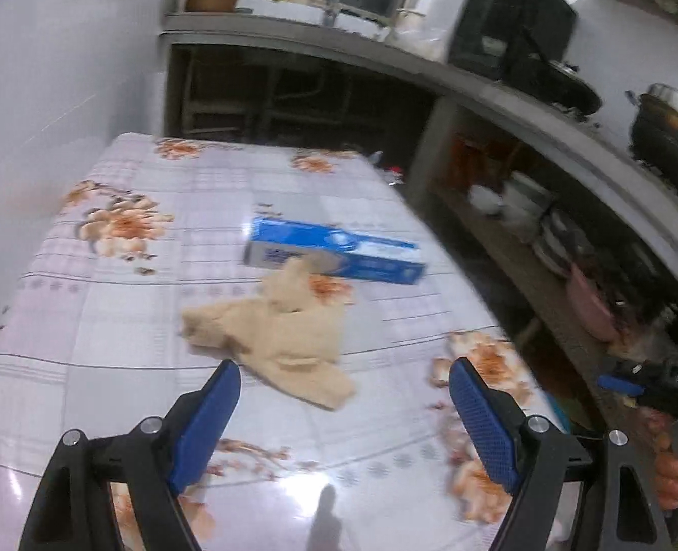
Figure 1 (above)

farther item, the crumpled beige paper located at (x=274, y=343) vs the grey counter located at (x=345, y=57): The grey counter
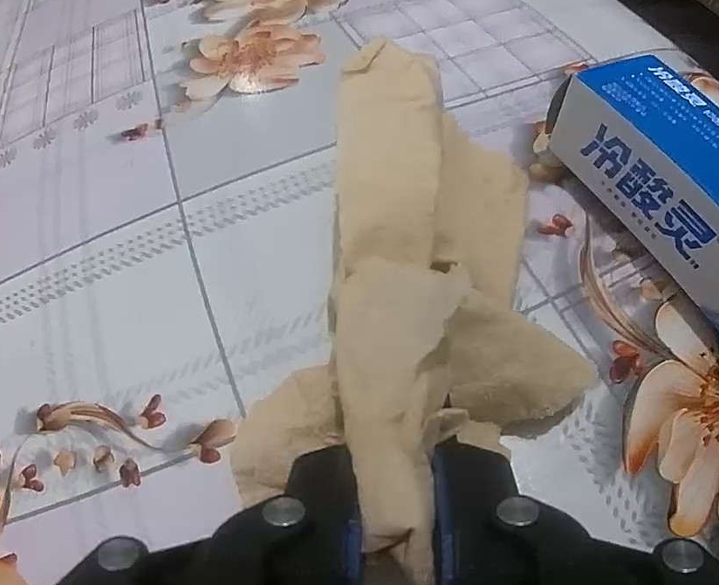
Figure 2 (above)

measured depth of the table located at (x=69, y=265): 7.2 inches
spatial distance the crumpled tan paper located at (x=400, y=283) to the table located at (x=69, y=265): 5.4 inches
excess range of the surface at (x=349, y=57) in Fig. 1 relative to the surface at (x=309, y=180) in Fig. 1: 14.3 inches
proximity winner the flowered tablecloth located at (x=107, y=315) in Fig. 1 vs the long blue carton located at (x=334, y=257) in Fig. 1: The flowered tablecloth
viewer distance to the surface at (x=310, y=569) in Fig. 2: 2.7 inches
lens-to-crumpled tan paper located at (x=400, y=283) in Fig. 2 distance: 4.5 inches
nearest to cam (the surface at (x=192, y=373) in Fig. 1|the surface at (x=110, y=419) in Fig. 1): The surface at (x=110, y=419) in Fig. 1
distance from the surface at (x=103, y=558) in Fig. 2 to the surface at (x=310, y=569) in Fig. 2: 1.2 inches
